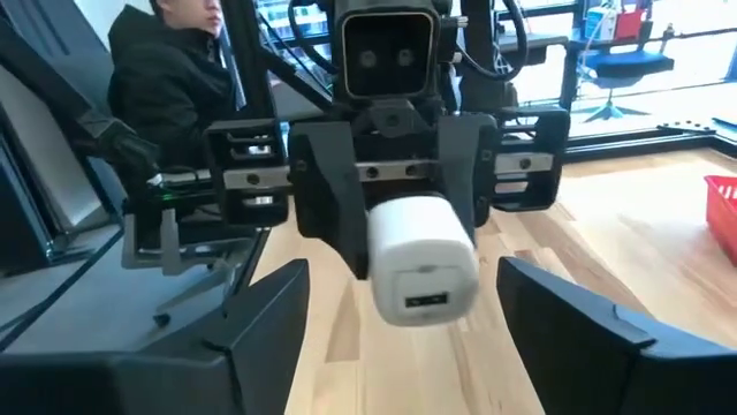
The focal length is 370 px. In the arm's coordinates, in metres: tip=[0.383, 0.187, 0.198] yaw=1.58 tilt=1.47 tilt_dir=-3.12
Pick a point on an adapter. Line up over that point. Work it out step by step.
Adapter: at (420, 264)
Going straight down, the gripper lands at: (412, 271)
Offset right in the picture ≈ 0.002 m
Offset up in the picture ≈ -0.005 m
Picture right, in the arm's axes = (cos(yaw), sin(yaw)) = (cos(1.58), sin(1.58)) = (-0.009, 1.000)
Picture up, in the arm's axes = (-sin(yaw), cos(yaw)) = (-1.000, -0.009)
Move = offset right × picture right + offset up × picture up = 0.002 × (-0.009, 1.000) + (-0.005) × (-1.000, -0.009) = (0.005, 0.002) m
Goal = tip + move = (0.383, 0.187) + (0.005, 0.002) = (0.388, 0.189) m
Distance to move = √(0.005² + 0.002²) = 0.005 m
Lined up before moving (within 0.02 m)? 0.005 < 0.02, so yes
